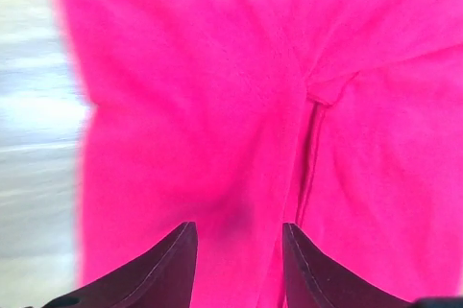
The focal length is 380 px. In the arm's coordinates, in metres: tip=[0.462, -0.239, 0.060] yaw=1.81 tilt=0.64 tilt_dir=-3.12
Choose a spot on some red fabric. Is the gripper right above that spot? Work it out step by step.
Red fabric: pixel (261, 122)
Going straight down, the gripper lands at: (231, 209)
Error right in the picture ≈ 0.015 m
Error up in the picture ≈ 0.041 m
Picture right, in the arm's axes = (cos(yaw), sin(yaw)) = (cos(1.81), sin(1.81)) = (-0.237, 0.972)
Picture up, in the arm's axes = (-sin(yaw), cos(yaw)) = (-0.972, -0.237)
Move = error right × picture right + error up × picture up = 0.015 × (-0.237, 0.972) + 0.041 × (-0.972, -0.237) = (-0.043, 0.005) m
Goal = tip + move = (0.462, -0.239) + (-0.043, 0.005) = (0.419, -0.234) m
Distance to move = √((-0.043)² + 0.005²) = 0.043 m
Lined up (within 0.02 m)? 0.043 ≥ 0.02, so no
